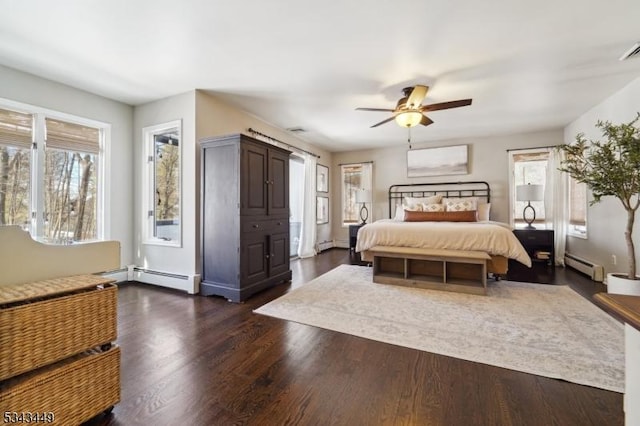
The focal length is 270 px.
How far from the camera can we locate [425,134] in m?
5.59

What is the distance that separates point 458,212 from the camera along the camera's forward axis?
4.82 metres

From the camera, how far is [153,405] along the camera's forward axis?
1.45m

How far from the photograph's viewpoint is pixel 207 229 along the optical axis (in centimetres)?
336

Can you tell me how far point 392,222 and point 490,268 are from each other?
4.97ft

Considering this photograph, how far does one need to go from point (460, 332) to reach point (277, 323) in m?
1.61

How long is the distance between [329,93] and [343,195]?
12.6 feet

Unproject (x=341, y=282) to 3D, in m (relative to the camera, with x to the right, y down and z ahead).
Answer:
(0.31, 0.99, 3.81)

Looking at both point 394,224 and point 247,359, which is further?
point 394,224

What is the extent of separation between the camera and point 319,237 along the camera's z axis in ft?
22.0

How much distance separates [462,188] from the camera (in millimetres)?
5941

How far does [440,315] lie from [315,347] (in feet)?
4.43

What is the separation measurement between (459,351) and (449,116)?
3.80 metres

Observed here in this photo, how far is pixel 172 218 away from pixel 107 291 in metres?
2.63

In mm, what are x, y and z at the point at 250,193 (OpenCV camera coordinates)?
(-860, -241, 3320)

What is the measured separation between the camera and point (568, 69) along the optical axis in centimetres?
293

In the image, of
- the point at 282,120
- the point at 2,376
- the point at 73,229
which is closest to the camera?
the point at 2,376

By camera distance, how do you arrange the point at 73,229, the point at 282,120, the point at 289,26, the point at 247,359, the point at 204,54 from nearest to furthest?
the point at 247,359
the point at 289,26
the point at 204,54
the point at 73,229
the point at 282,120

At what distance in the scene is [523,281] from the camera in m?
3.85

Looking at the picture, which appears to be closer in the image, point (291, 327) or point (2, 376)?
point (2, 376)

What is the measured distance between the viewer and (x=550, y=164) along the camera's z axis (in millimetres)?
5109

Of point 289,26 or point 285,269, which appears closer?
point 289,26

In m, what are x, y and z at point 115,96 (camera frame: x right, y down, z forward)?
(-2.81, -1.60, 3.68)
